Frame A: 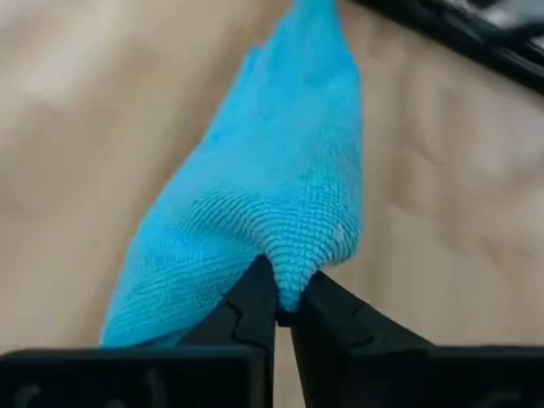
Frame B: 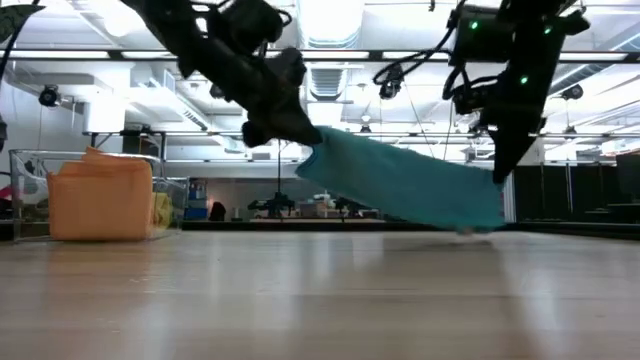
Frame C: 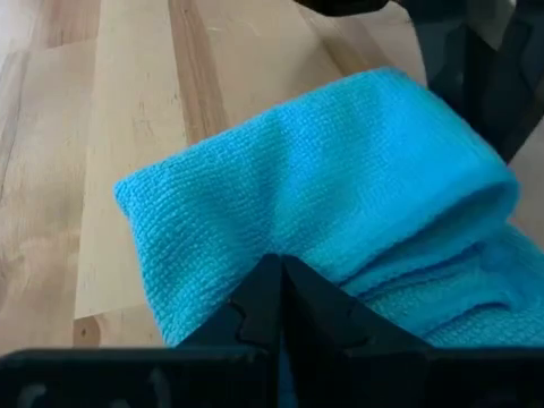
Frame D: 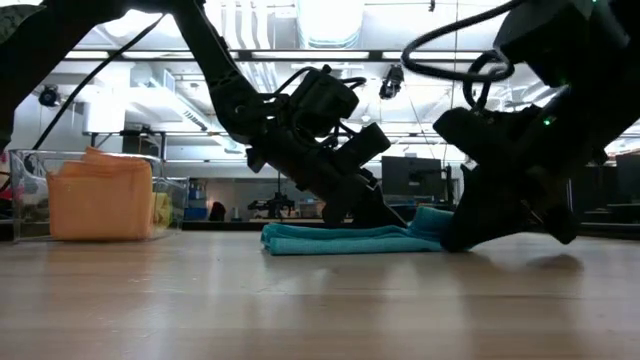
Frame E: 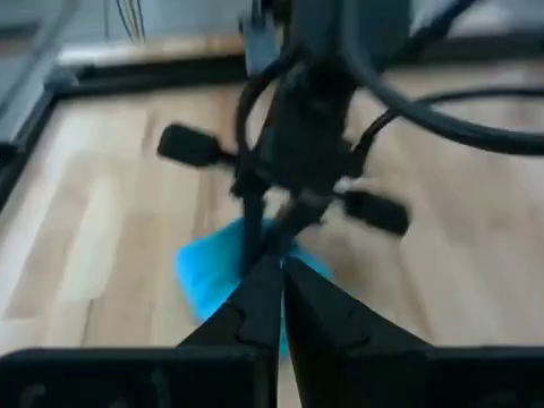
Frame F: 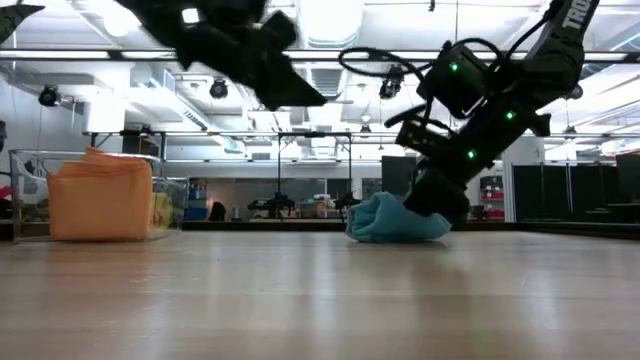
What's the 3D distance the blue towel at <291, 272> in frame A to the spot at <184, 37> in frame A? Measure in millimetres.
298

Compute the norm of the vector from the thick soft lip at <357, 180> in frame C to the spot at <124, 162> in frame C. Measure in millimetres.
87

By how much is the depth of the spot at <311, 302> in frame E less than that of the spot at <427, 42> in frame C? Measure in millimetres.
47

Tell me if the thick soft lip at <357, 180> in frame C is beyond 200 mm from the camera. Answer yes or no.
no

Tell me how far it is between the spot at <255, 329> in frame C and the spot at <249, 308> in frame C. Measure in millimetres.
8

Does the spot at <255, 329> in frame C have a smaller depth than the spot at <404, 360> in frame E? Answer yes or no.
no

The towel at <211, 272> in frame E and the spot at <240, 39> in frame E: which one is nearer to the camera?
towel at <211, 272> in frame E

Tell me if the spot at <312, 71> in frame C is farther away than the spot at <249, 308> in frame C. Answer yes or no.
yes

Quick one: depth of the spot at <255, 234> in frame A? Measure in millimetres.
107

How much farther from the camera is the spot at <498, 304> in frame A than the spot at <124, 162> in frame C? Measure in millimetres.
167

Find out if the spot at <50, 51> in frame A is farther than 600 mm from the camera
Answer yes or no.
no

